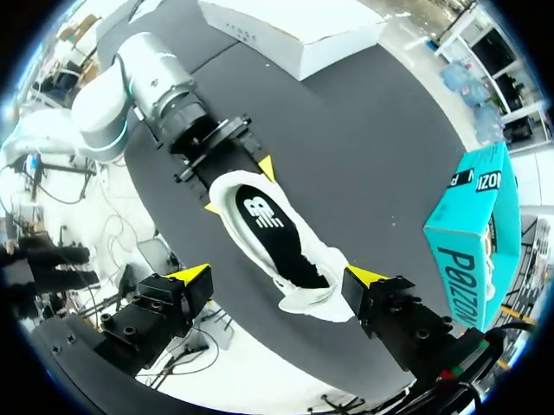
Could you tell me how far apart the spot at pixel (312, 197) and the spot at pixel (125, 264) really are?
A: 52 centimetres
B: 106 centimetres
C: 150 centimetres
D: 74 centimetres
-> B
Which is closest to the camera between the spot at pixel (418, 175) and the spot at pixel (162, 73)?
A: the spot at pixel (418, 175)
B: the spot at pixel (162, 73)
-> B
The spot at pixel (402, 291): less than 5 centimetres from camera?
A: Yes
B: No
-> B
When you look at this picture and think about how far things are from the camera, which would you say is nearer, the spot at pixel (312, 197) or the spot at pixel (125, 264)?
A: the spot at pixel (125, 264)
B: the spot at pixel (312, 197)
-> B
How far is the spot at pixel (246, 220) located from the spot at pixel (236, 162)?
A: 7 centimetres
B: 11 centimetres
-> B
